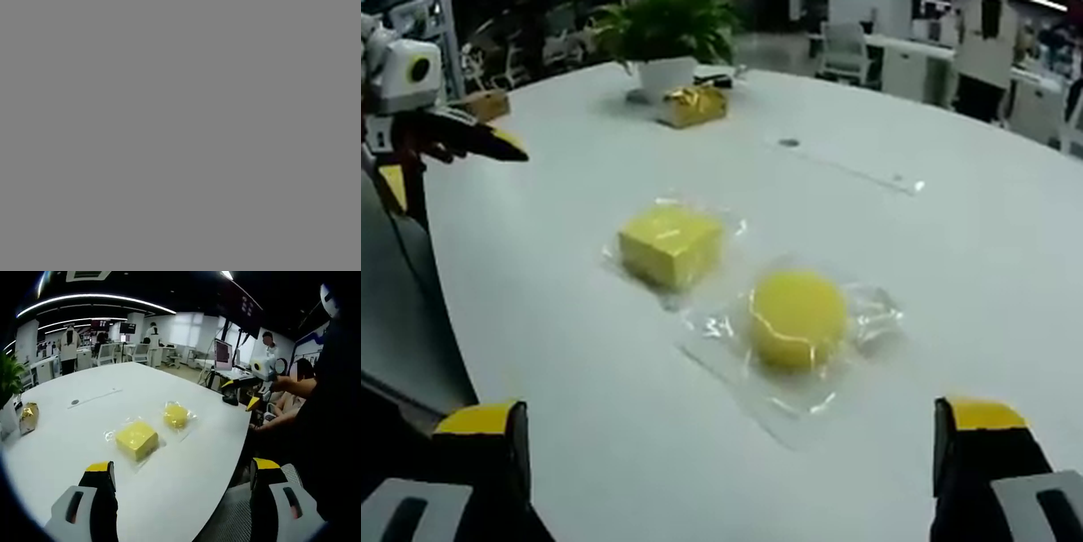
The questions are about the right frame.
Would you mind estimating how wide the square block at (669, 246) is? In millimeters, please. It's about 102 millimeters across.
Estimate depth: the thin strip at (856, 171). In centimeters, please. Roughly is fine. Depth: 57 centimeters.
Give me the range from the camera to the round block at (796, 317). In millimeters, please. About 278 millimeters from the camera.
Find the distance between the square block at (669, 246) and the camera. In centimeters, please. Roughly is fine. Somewhere near 35 centimeters.
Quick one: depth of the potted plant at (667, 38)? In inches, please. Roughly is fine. I'd estimate 32 inches.
